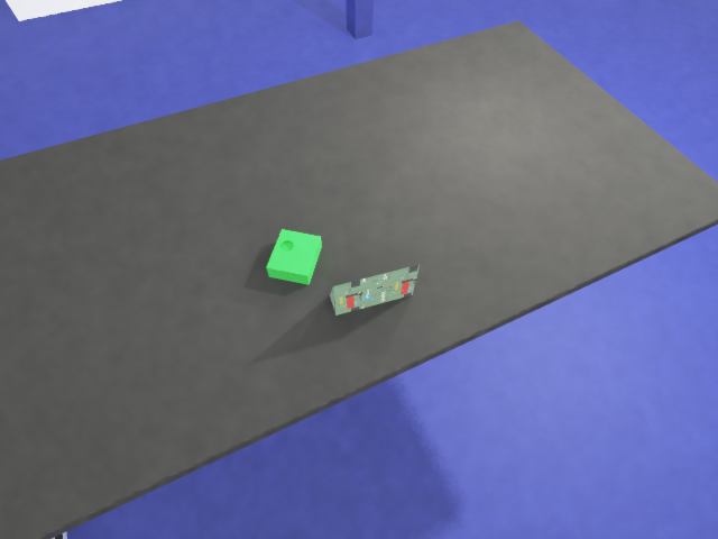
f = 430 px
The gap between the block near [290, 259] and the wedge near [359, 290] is 4.1 centimetres.
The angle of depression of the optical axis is 58 deg.
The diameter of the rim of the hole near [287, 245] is 2.3 centimetres.
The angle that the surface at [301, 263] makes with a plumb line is 90 deg.
